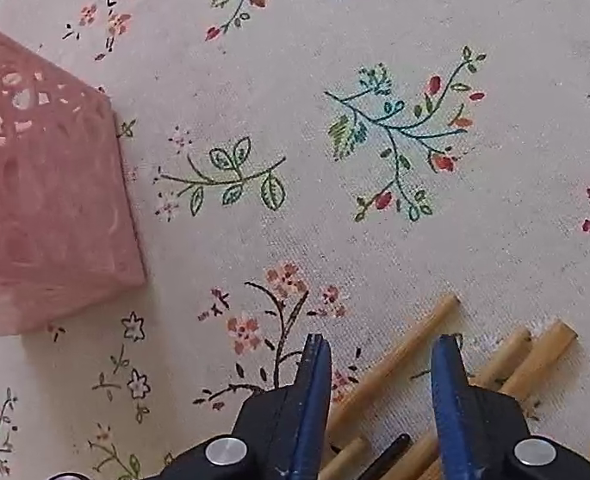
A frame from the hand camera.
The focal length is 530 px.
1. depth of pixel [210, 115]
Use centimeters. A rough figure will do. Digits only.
16
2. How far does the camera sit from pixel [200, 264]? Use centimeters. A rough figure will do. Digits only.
16
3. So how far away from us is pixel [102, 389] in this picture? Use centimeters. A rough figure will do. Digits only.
17
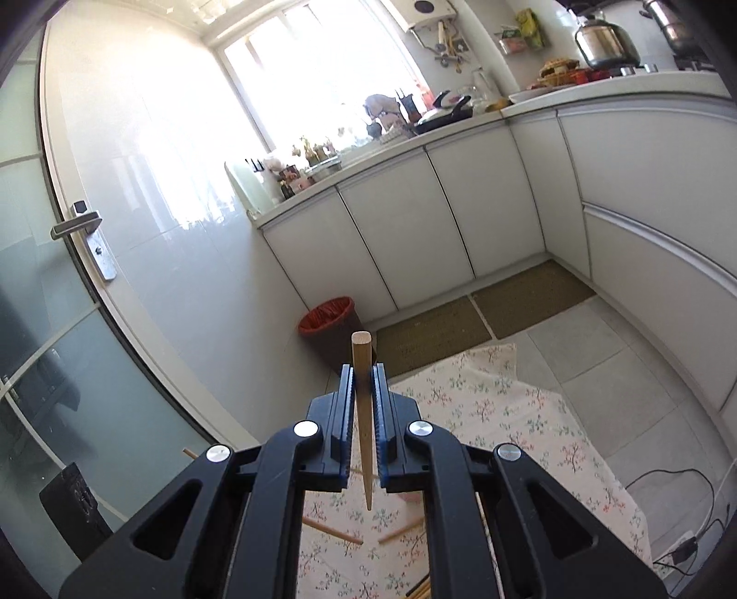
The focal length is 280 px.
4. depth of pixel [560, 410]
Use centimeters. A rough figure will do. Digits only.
41
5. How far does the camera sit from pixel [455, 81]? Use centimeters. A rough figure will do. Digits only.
122
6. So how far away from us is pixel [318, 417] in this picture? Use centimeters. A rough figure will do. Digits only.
9
